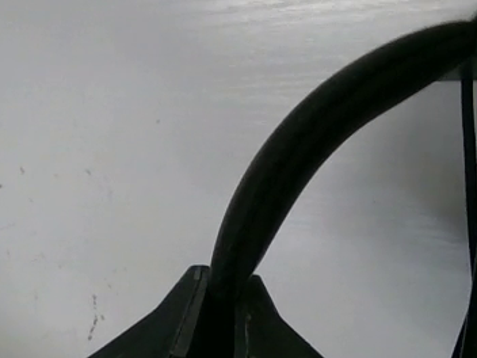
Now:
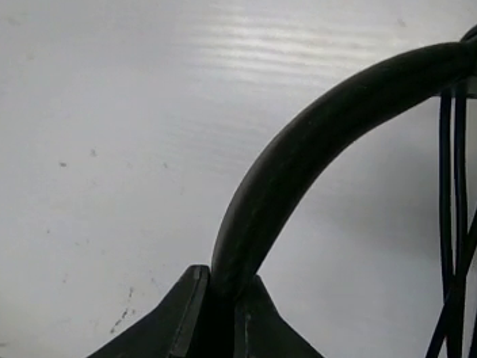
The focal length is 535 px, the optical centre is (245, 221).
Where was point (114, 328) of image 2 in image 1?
[91, 337]
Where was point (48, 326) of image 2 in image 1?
[35, 340]
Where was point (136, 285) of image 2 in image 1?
[97, 292]
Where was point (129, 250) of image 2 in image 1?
[81, 259]
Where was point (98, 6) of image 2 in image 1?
out of view
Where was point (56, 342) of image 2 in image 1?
[46, 353]
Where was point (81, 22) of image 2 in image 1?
out of view
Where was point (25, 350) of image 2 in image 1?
out of view
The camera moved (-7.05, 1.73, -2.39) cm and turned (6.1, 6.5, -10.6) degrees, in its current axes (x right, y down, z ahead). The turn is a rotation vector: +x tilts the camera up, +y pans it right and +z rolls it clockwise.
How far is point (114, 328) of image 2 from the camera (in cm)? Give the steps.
Same point in image 1: (91, 337)
Lens distortion: small
Corrected for the turn = (91, 337) rotated by (-6.1, -6.5, 10.6) degrees = (-8, 366)
Parallax in x = -8 − 114 = -122 px
Pixels from centre = -8 − 245 = -253 px
Depth = (focal length × move right − pixels from centre × move ahead) ÷ parallax = (535 × (-7.05) − (-253) × (-2.39)) ÷ (-122) = (-3771.75 − 604.67) ÷ (-122) = -4376.42 ÷ (-122) = 35.9 cm
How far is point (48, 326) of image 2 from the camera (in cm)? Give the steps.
Same point in image 1: (35, 340)
Lens distortion: small
Corrected for the turn = (35, 340) rotated by (-6.1, -6.5, 10.6) degrees = (-71, 359)
Parallax in x = -71 − 48 = -119 px
Pixels from centre = -71 − 245 = -316 px
Depth = (focal length × move right − pixels from centre × move ahead) ÷ parallax = (535 × (-7.05) − (-316) × (-2.39)) ÷ (-119) = (-3771.75 − 755.24) ÷ (-119) = -4526.99 ÷ (-119) = 38.0 cm
